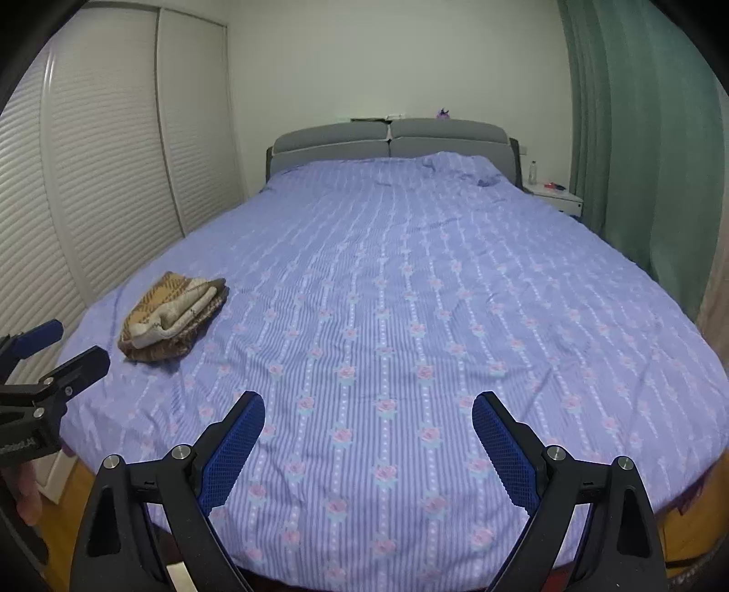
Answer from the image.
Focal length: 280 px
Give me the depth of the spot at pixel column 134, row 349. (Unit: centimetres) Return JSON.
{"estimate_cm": 39.0}
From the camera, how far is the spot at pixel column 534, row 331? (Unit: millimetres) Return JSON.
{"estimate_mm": 385}
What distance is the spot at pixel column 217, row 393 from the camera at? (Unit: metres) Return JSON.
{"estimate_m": 0.353}
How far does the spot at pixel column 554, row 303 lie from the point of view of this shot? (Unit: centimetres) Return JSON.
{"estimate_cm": 42.9}
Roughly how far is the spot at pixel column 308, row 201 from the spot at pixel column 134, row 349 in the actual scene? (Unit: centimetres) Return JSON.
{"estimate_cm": 93.3}
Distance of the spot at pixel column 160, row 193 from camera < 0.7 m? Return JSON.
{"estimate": false}
